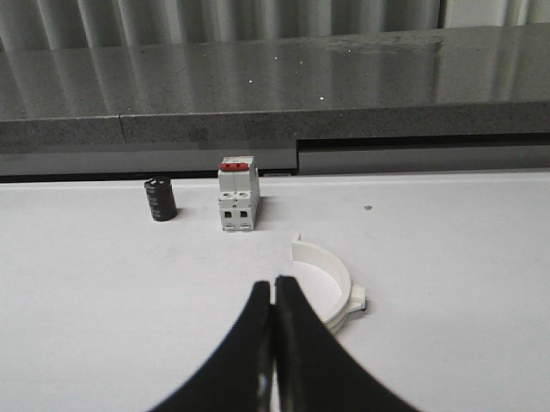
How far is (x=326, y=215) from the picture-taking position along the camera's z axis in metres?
0.488

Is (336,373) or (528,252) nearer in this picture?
(336,373)

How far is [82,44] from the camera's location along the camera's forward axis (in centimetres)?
111.9

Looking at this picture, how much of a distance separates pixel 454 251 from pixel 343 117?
0.209 m

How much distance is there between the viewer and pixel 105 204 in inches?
21.58

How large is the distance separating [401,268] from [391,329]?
78 mm

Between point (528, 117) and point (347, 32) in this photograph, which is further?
point (347, 32)

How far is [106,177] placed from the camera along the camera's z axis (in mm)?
620

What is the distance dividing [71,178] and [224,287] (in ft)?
1.179

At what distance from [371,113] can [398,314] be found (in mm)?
265

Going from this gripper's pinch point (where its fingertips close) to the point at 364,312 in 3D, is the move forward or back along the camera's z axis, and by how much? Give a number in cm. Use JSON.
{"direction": "forward", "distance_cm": 23.5}

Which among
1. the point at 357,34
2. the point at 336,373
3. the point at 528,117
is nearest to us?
the point at 336,373

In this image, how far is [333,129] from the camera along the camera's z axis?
1.761ft

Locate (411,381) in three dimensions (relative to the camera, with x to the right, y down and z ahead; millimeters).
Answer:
(95, 127, 292)

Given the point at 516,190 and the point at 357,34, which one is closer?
the point at 516,190

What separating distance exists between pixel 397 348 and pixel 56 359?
0.262 m

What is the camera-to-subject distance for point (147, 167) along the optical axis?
60.3cm

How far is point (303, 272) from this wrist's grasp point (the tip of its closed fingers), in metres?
0.291

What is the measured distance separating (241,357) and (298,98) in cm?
52.9

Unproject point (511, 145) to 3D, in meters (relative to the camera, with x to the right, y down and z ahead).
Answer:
(0.305, -0.064, 0.544)

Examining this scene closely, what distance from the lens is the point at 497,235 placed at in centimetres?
43.2

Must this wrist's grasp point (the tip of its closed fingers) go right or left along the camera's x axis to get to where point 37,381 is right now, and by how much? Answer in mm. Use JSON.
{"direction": "left", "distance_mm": 176}

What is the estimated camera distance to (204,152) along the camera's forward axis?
1.898 feet

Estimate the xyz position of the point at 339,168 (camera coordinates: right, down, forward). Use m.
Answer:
(0.093, -0.038, 0.583)

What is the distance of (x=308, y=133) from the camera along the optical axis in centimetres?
54.3

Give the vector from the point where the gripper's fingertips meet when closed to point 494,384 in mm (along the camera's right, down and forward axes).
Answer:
(146, 94, 169)

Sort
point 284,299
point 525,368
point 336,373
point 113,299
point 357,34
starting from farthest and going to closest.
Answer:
1. point 357,34
2. point 113,299
3. point 525,368
4. point 284,299
5. point 336,373
